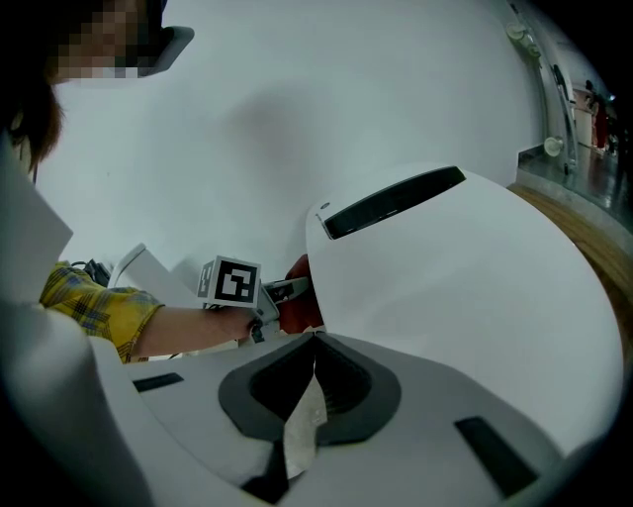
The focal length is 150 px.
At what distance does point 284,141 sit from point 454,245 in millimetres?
415

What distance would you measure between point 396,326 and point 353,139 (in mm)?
439

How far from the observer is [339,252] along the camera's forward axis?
209 mm

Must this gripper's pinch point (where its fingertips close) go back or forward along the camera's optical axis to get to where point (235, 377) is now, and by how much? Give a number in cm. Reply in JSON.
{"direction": "back", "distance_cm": 5.8}

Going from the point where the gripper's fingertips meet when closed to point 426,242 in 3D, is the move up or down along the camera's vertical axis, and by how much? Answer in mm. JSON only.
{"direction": "up", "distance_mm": 72}

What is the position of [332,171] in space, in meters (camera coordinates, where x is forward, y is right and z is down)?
(0.381, 0.044, -0.236)

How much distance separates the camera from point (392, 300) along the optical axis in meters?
0.143

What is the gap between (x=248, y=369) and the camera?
0.184 feet

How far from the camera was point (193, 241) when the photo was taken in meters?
0.418

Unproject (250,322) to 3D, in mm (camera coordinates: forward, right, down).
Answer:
(215, -105, 104)

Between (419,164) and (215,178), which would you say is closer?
(419,164)

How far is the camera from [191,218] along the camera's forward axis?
0.379m

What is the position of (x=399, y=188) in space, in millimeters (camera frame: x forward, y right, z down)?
(215, 135, -112)

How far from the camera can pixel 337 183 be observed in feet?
1.314

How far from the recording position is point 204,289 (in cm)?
18.0

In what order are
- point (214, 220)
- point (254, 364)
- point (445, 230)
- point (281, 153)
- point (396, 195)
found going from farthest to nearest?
point (214, 220)
point (281, 153)
point (396, 195)
point (445, 230)
point (254, 364)

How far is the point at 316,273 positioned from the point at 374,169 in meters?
0.377

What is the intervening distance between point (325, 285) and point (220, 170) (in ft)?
1.340

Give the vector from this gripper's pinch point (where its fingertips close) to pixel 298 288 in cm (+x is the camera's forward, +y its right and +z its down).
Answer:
(17.9, -2.9, 0.9)

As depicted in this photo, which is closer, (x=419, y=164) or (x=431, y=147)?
(x=419, y=164)

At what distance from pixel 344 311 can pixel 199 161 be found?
49.4cm

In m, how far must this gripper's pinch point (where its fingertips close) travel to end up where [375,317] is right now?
0.074

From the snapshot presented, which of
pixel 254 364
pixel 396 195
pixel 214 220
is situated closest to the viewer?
pixel 254 364

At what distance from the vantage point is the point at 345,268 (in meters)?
0.188

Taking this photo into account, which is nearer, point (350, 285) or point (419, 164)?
point (350, 285)

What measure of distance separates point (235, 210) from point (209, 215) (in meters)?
0.089

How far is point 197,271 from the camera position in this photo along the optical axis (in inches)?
18.89
